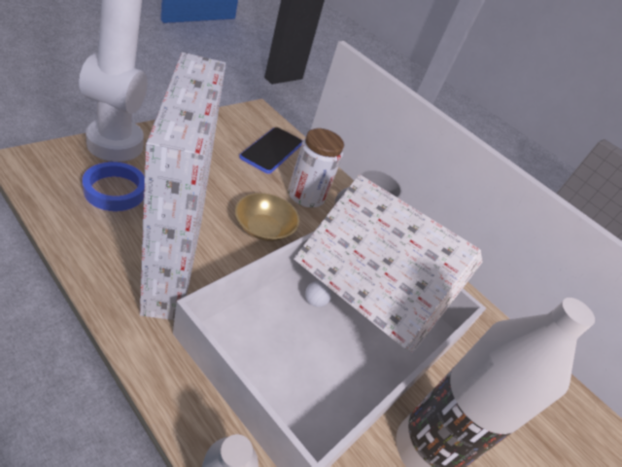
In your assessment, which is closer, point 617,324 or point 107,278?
point 107,278

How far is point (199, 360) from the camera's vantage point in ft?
2.008

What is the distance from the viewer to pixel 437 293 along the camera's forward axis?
619 millimetres

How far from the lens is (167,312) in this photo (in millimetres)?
649

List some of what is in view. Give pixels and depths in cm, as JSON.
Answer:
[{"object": "phone", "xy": [271, 150], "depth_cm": 99.0}, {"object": "bowl", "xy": [266, 216], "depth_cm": 85.3}, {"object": "box", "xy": [178, 182], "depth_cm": 49.1}]

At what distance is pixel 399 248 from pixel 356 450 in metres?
0.267

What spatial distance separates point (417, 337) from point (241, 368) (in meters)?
0.237

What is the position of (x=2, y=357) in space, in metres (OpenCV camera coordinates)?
(-0.835, 0.335, 1.289)

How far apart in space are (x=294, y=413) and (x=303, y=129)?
203.6 centimetres

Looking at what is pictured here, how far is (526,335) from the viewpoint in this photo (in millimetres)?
443

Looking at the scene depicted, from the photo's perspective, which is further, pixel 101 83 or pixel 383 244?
pixel 101 83

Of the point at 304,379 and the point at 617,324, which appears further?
the point at 617,324

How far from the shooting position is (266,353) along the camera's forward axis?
66.0cm

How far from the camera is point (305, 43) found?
2.693 m

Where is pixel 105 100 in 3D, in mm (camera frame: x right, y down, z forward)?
(-336, -217, 778)

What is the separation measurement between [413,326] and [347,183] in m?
0.443

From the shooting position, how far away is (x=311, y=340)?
27.38 inches

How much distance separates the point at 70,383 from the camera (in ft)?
4.228
